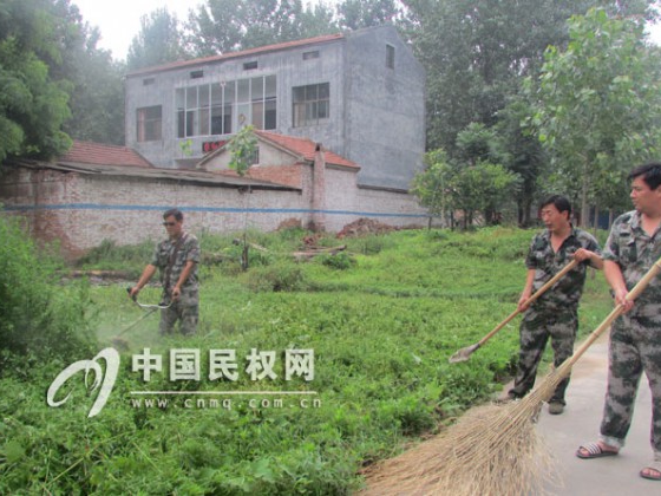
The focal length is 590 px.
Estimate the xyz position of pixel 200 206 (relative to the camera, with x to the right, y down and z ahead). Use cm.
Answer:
(-372, -120, 1700)

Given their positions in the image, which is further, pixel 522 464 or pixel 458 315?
pixel 458 315

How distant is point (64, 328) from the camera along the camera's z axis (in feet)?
15.4

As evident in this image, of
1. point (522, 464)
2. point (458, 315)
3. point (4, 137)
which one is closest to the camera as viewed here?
point (522, 464)

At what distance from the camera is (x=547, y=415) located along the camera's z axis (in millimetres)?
4498

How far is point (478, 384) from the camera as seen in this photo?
491 cm

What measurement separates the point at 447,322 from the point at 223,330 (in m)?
2.78

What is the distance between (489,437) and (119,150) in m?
23.2

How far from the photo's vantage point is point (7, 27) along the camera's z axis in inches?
557

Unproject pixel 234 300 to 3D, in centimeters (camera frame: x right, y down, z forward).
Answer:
(-147, 80, 910)

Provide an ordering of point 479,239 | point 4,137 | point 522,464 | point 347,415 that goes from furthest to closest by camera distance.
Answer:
point 479,239, point 4,137, point 347,415, point 522,464

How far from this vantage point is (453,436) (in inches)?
135

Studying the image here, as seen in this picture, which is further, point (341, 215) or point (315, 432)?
point (341, 215)

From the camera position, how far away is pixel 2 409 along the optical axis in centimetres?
358

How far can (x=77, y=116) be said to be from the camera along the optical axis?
3104 centimetres

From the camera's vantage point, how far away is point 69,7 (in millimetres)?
27461

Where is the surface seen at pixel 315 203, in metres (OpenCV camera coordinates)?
(-0.52, -1.57, 21.00)

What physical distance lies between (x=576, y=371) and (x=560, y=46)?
22103mm

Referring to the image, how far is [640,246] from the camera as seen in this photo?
3.60m

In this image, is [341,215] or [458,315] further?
[341,215]

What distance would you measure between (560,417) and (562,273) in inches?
43.1

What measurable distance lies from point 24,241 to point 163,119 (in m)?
23.2

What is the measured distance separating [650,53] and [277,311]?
9.35 m
